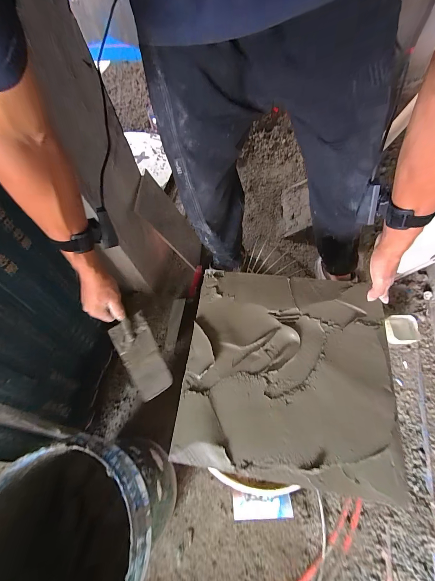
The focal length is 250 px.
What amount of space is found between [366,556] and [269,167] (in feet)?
4.668

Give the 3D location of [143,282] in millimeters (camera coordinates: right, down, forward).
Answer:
(-265, -28, 904)

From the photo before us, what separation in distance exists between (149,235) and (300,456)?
0.732 m

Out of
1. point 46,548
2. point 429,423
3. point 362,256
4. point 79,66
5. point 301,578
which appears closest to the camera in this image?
point 79,66

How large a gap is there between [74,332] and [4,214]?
0.323 meters

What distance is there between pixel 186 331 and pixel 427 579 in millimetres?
869

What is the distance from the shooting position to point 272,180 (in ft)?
4.022

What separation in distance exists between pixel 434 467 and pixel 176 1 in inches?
45.27

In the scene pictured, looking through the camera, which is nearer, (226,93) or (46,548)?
(226,93)

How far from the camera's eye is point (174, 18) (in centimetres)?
33.8

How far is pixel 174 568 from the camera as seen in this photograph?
638 millimetres

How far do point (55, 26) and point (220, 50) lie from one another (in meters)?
0.305

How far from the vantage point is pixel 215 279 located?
601 millimetres

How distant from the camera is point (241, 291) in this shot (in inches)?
22.92

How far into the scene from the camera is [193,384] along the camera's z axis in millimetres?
504

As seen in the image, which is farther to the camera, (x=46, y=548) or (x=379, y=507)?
(x=379, y=507)

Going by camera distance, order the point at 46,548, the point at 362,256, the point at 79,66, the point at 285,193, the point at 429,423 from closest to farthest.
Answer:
1. the point at 79,66
2. the point at 46,548
3. the point at 429,423
4. the point at 362,256
5. the point at 285,193

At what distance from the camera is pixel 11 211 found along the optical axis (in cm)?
46.8

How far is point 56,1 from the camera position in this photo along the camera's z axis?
41.3cm

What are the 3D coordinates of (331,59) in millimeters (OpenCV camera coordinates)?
(167, -337, 367)

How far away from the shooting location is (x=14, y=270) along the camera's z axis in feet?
1.548

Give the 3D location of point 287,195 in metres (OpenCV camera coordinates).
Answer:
(0.314, -0.428, 1.135)

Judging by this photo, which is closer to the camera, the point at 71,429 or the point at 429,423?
the point at 71,429
